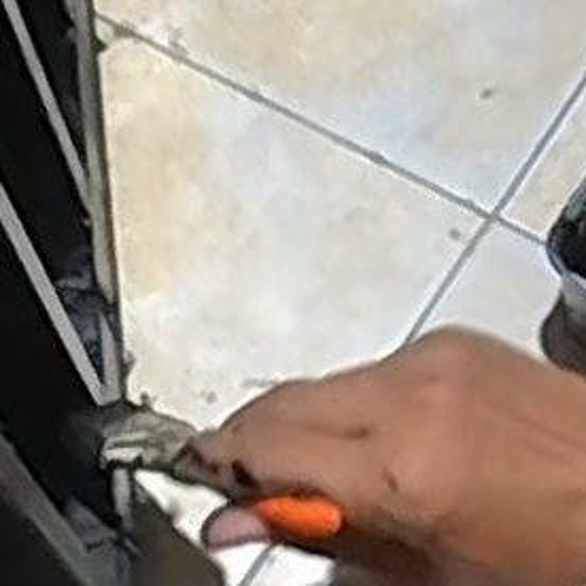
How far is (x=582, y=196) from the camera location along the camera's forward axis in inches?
23.61

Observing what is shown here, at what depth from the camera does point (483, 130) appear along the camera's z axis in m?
0.702

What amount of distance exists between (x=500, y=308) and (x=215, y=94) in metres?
0.183

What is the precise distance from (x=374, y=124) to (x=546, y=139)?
0.086 metres

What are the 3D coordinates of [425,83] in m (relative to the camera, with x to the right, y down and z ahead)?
(0.068, -0.107, 0.718)

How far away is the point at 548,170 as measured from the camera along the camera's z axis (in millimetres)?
690

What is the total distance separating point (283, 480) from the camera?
41.2 centimetres

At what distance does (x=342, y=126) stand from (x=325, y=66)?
1.55 inches

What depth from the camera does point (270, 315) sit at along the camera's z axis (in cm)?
65.9

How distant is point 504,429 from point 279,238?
279 mm

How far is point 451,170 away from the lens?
69.4 cm

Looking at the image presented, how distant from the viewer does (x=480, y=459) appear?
407mm

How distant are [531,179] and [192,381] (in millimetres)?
194

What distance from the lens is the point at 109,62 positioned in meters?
0.737

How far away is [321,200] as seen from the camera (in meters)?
0.686

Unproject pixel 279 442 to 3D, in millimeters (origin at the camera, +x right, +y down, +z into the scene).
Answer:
(-4, 45, 422)

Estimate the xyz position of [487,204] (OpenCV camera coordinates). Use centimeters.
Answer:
(9.5, -4.3, 68.3)

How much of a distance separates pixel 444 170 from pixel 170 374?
170 millimetres
